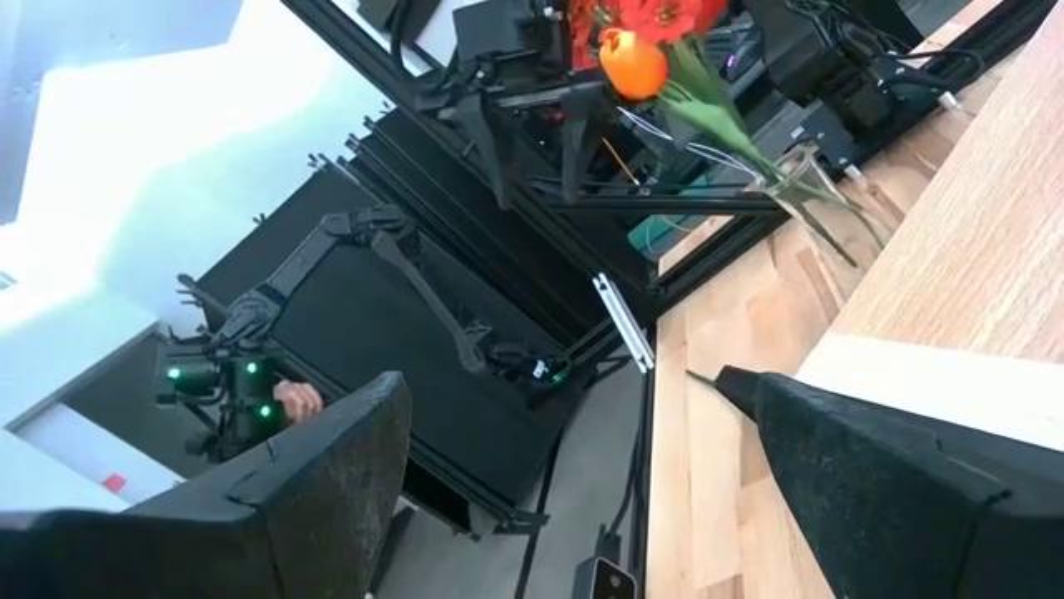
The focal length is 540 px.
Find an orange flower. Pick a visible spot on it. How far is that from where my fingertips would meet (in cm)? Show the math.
Where the fingertips would meet: at (594, 392), depth ≈ 10.9 cm
Orange flower: at (634, 59), depth ≈ 33.5 cm
Ahead = object depth - fingertip depth = 33.5 - 10.9 = 22.6 cm
Right of the fingertips ≈ 4.7 cm
Down from the fingertips ≈ -16.9 cm
Distance = √(ahead² + right² + down²) = √(22.6² + 4.7² + (-16.9)²) = 28.6 cm
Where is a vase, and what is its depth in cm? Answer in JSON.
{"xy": [807, 183], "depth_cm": 40.0}
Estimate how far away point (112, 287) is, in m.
3.246
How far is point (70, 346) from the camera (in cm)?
314.3
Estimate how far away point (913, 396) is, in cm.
19.0
